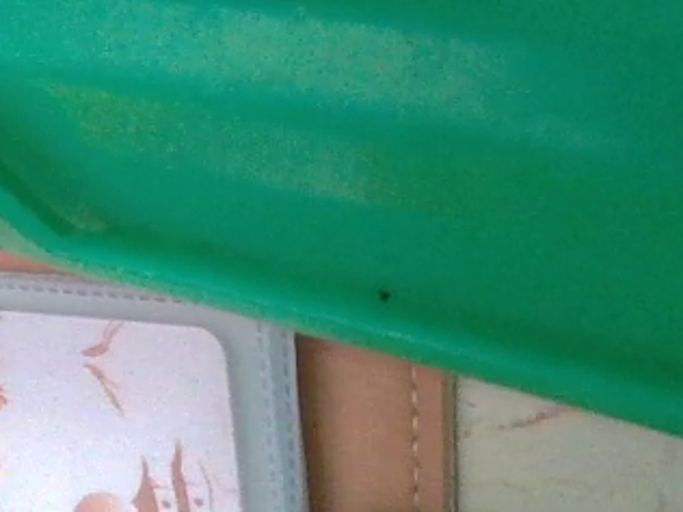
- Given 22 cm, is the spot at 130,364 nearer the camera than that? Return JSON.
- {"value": true}
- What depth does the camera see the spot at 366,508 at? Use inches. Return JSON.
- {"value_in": 3.6}
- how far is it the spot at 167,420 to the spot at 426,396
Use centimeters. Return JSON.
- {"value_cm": 3.0}
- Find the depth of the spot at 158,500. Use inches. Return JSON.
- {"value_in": 3.9}
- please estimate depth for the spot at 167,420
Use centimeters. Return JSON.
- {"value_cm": 9.6}
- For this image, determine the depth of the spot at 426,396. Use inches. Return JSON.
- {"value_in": 3.4}
